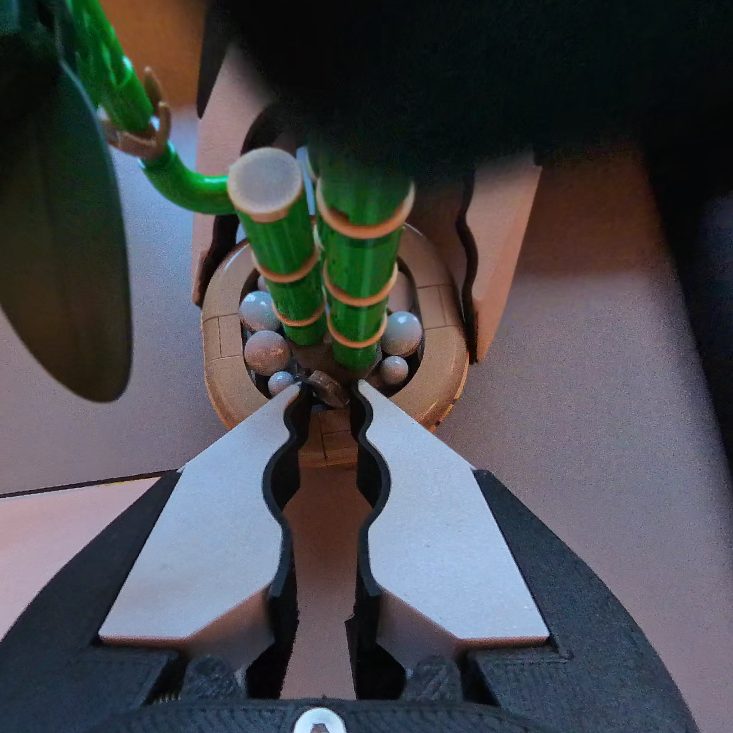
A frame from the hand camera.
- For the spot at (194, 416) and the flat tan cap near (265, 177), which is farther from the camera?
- The spot at (194, 416).
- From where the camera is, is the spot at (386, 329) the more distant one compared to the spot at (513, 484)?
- No.
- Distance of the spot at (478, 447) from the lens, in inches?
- About 7.9 in.
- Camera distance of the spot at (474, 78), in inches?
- About 1.4 in.
